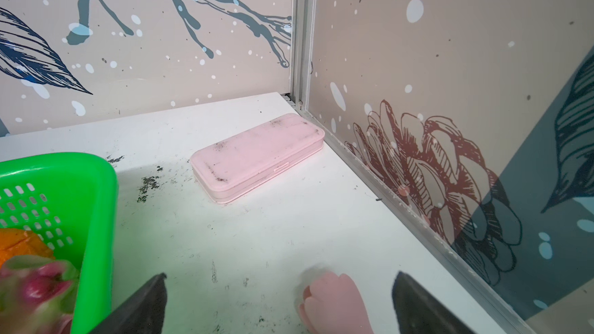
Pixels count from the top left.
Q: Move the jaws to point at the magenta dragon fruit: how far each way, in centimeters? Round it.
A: 15 left, 4 down
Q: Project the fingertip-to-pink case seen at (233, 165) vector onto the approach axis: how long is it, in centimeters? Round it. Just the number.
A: 20
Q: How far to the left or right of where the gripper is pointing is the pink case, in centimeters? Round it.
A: 6 left
